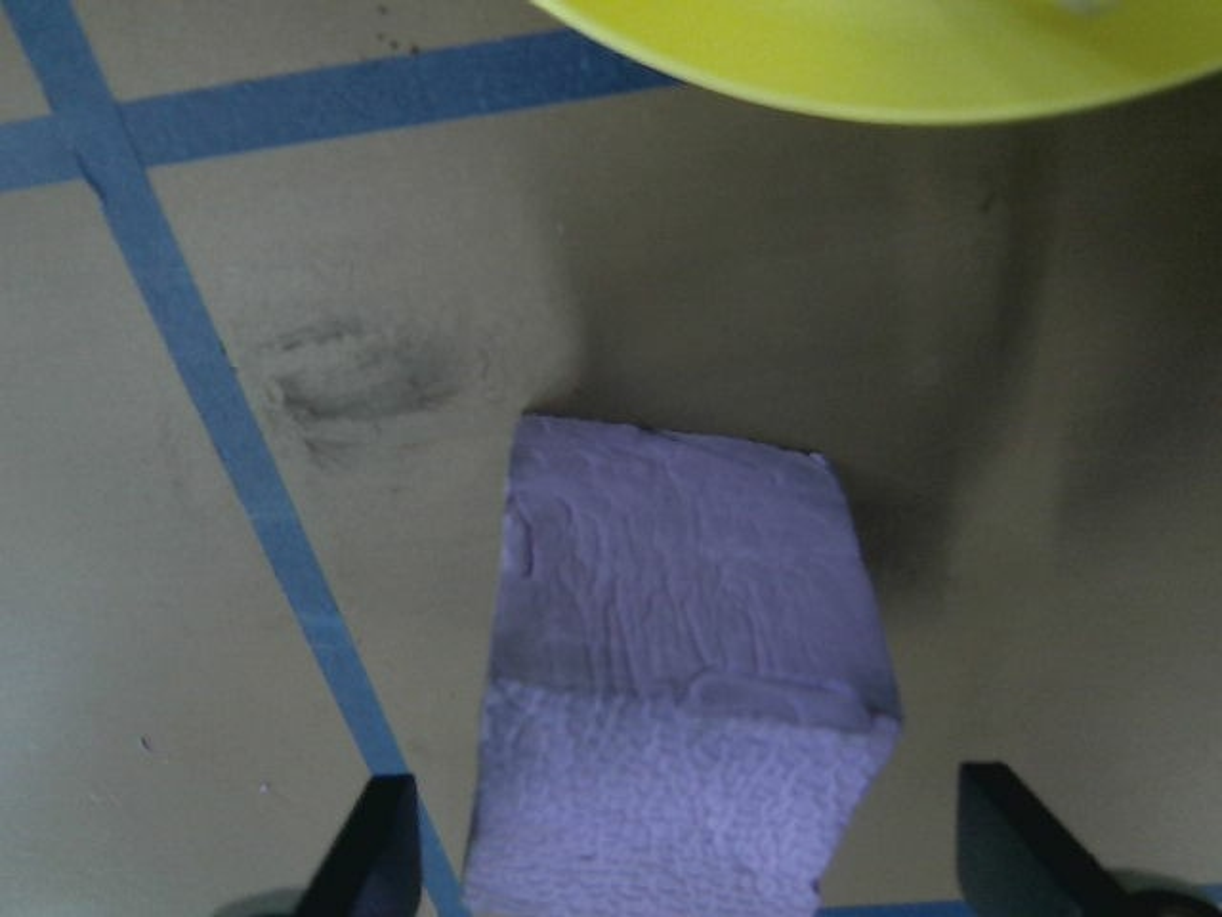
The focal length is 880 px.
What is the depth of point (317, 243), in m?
0.14
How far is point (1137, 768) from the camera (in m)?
0.21
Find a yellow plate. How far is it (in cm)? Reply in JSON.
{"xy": [896, 58], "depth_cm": 11.2}
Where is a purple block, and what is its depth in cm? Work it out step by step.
Pixel: (678, 667)
Edges: (489, 662), (899, 706)
Apparent size = √((899 − 489)² + (706 − 662)²) = 412 px
Actual size ≈ 5.4 cm
Distance = focal length × actual size ÷ apparent size = 880 × 5.4 ÷ 412 = 11.5 cm
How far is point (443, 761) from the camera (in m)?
0.22
